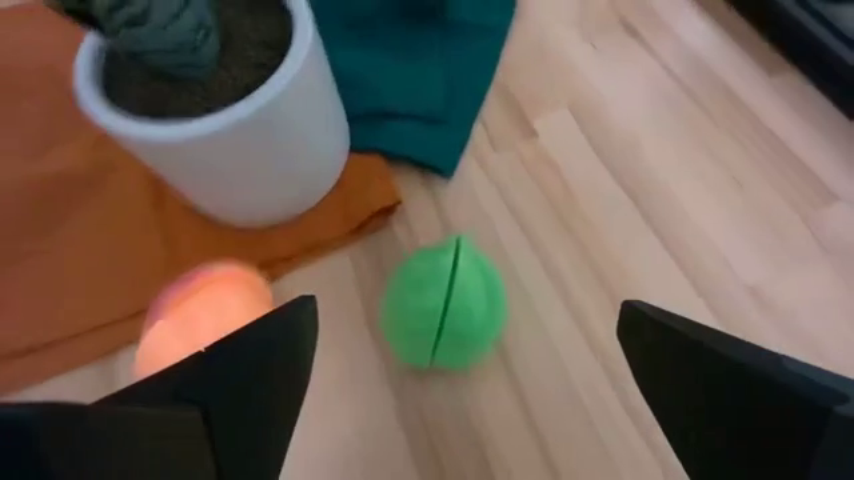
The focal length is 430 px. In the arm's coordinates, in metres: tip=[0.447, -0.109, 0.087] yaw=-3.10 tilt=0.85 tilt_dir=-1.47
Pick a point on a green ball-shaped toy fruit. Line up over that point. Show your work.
Green ball-shaped toy fruit: at (443, 303)
Spot straight below the gripper: (462, 364)
Gap right in the image: about -0.006 m
Gap up in the image: about 0.017 m
Image right, in the arm's axes = (cos(yaw), sin(yaw)) = (cos(-3.10), sin(-3.10)) = (-0.999, -0.042)
Image up, in the arm's axes = (-sin(yaw), cos(yaw)) = (0.042, -0.999)
Move = gap right * image right + gap up * image up = -0.006 * (-0.999, -0.042) + 0.017 * (0.042, -0.999) = (0.007, -0.017) m
Goal = tip + move = (0.447, -0.109) + (0.007, -0.017) = (0.454, -0.126) m
Distance to move = sqrt(0.007^2 + (-0.017)^2) = 0.018 m
Lined up before moving (within 0.02 m)? 0.018 < 0.02, so yes
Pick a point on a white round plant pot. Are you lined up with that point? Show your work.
White round plant pot: at (219, 134)
Spot straight below the gripper: (462, 364)
Gap right in the image: about -0.084 m
Gap up in the image: about 0.073 m
Image right, in the arm's axes = (cos(yaw), sin(yaw)) = (cos(-3.10), sin(-3.10)) = (-0.999, -0.042)
Image up, in the arm's axes = (-sin(yaw), cos(yaw)) = (0.042, -0.999)
Move = gap right * image right + gap up * image up = -0.084 * (-0.999, -0.042) + 0.073 * (0.042, -0.999) = (0.087, -0.069) m
Goal = tip + move = (0.447, -0.109) + (0.087, -0.069) = (0.534, -0.178) m
Distance to move = sqrt(0.087^2 + (-0.069)^2) = 0.111 m
Lined up (within 0.02 m)? 0.111 >= 0.02, so no
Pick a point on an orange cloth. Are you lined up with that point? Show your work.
Orange cloth: at (80, 254)
Spot straight below the gripper: (462, 364)
Gap right in the image: about -0.185 m
Gap up in the image: about 0.060 m
Image right, in the arm's axes = (cos(yaw), sin(yaw)) = (cos(-3.10), sin(-3.10)) = (-0.999, -0.042)
Image up, in the arm's axes = (-sin(yaw), cos(yaw)) = (0.042, -0.999)
Move = gap right * image right + gap up * image up = -0.185 * (-0.999, -0.042) + 0.060 * (0.042, -0.999) = (0.187, -0.052) m
Goal = tip + move = (0.447, -0.109) + (0.187, -0.052) = (0.634, -0.161) m
Distance to move = sqrt(0.187^2 + (-0.052)^2) = 0.194 m
Lined up (within 0.02 m)? 0.194 >= 0.02, so no
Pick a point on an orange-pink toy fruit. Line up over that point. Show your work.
Orange-pink toy fruit: at (200, 314)
Spot straight below the gripper: (462, 364)
Gap right in the image: about -0.092 m
Gap up in the image: about 0.015 m
Image right, in the arm's axes = (cos(yaw), sin(yaw)) = (cos(-3.10), sin(-3.10)) = (-0.999, -0.042)
Image up, in the arm's axes = (-sin(yaw), cos(yaw)) = (0.042, -0.999)
Move = gap right * image right + gap up * image up = -0.092 * (-0.999, -0.042) + 0.015 * (0.042, -0.999) = (0.093, -0.011) m
Goal = tip + move = (0.447, -0.109) + (0.093, -0.011) = (0.540, -0.120) m
Distance to move = sqrt(0.093^2 + (-0.011)^2) = 0.094 m
Lined up before moving (within 0.02 m)? 0.094 >= 0.02, so no
